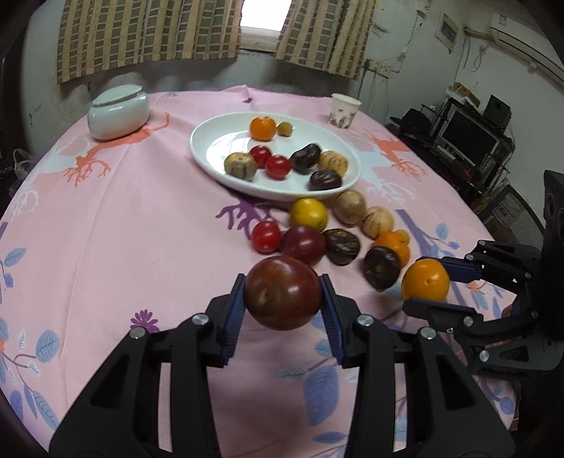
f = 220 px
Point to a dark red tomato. (282, 296)
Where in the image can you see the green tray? Not found
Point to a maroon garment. Maroon garment not found
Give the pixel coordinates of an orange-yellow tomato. (425, 284)
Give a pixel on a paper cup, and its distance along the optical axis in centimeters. (344, 110), 43.6 cm
